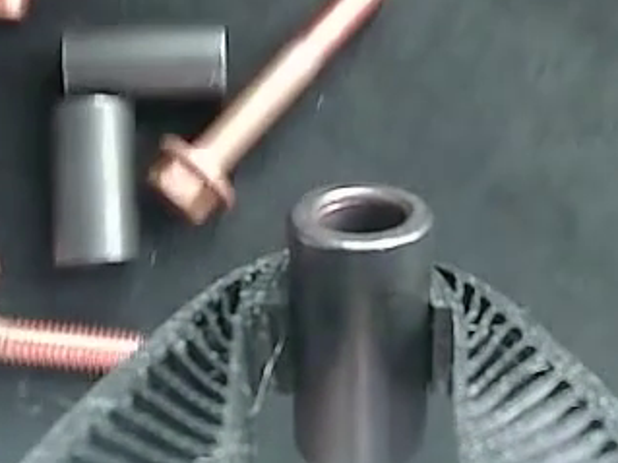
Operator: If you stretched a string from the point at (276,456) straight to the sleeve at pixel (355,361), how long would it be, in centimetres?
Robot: 10 centimeters
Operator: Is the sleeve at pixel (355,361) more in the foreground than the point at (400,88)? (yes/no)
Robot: Yes
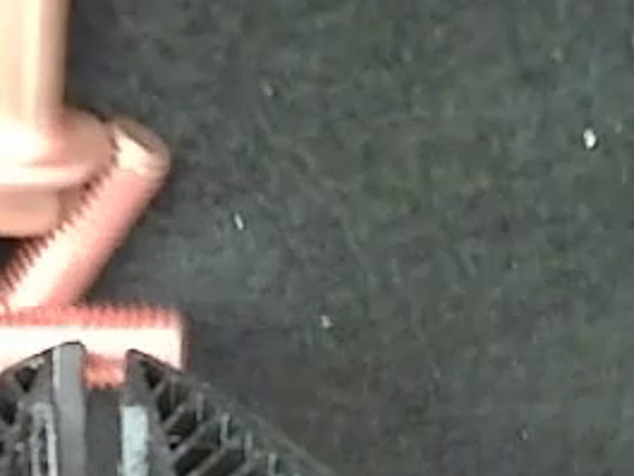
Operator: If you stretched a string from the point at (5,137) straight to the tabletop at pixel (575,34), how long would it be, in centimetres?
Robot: 7 centimeters
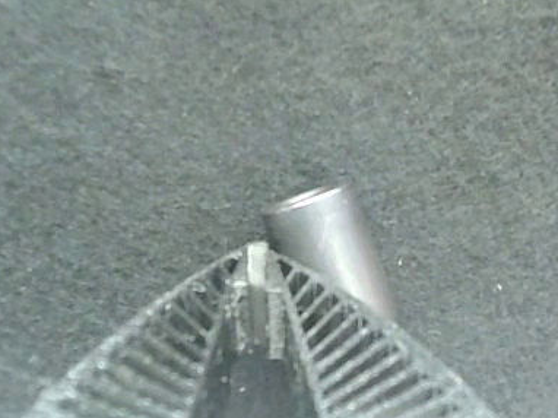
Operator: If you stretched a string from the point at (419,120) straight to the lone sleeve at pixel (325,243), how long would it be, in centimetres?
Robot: 3 centimeters
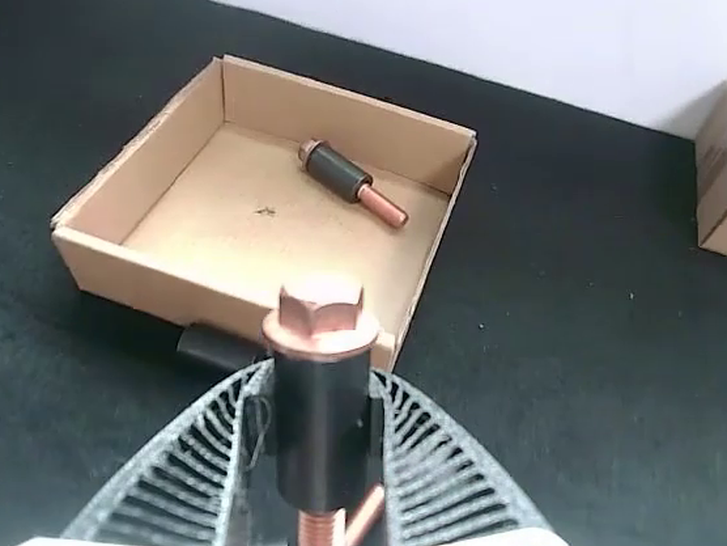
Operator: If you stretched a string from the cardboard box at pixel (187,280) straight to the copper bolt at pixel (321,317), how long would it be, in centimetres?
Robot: 16 centimeters
